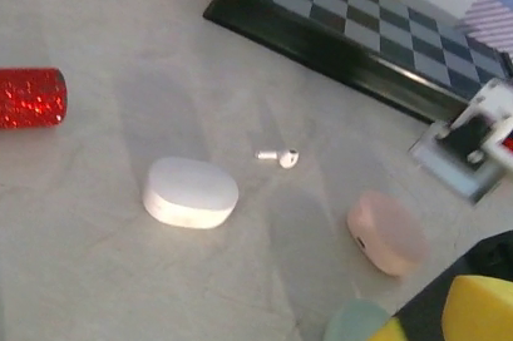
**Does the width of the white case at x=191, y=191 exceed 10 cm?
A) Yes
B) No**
B)

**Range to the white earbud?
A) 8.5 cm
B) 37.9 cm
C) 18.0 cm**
B)

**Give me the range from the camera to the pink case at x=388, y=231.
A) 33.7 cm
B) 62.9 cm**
A)

